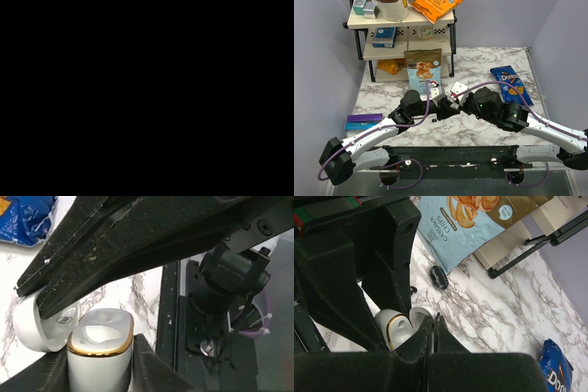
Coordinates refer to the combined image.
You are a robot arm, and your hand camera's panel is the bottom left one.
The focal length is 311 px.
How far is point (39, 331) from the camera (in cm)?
10.4
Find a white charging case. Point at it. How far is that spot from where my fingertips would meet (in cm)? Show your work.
Where the fingertips would meet: at (104, 340), depth ~ 14.9 cm
White charging case: at (99, 377), depth ~ 10.4 cm
Ahead = object depth - fingertip depth = 10.4 - 14.9 = -4.5 cm
Right of the fingertips ~ 0.0 cm
Down from the fingertips ~ 0.7 cm
Total distance = sqrt(ahead**2 + right**2 + down**2) = sqrt((-4.5)**2 + 0.0**2 + 0.7**2) = 4.6 cm
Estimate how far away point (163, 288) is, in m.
0.538
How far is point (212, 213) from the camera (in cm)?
7.2
